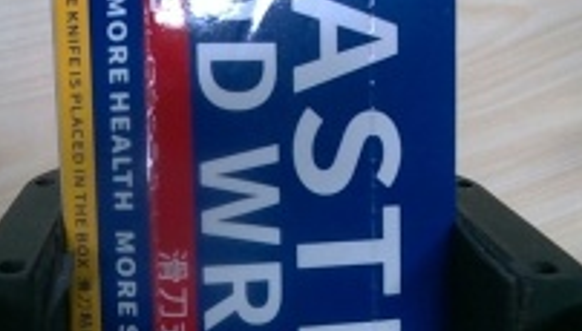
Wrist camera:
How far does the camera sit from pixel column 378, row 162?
Approx. 0.086 meters.
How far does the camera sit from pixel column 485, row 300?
Approx. 0.083 meters.
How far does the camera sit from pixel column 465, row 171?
Approx. 0.402 meters.
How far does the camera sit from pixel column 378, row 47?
Approx. 0.085 meters.
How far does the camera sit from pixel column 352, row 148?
Approx. 0.085 meters.
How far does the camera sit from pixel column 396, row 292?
Approx. 0.088 meters.
